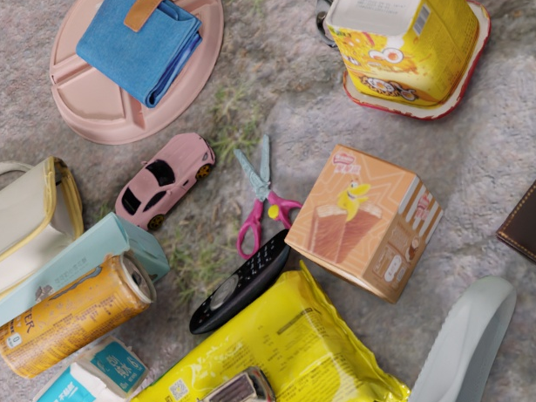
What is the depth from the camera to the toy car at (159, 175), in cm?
82.1
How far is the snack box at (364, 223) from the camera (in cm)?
67.2
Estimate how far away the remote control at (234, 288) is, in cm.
73.9
